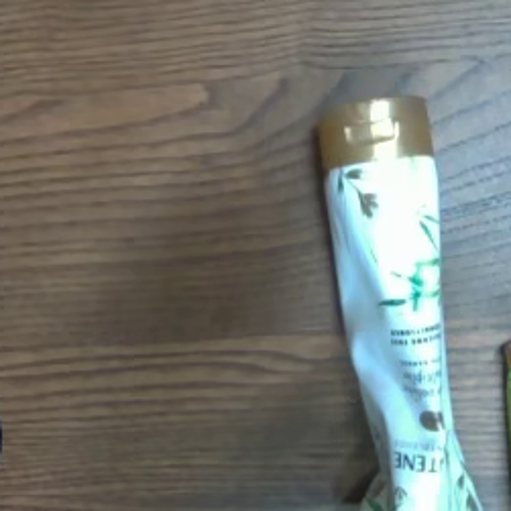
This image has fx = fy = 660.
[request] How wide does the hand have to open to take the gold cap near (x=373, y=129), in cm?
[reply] About 2.5 centimeters
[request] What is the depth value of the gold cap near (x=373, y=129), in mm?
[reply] About 268 millimeters
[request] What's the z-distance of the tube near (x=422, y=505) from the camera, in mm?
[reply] About 248 millimeters
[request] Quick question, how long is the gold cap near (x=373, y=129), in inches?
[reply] About 1.8 inches
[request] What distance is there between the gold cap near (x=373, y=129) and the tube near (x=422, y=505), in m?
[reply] About 0.146 meters
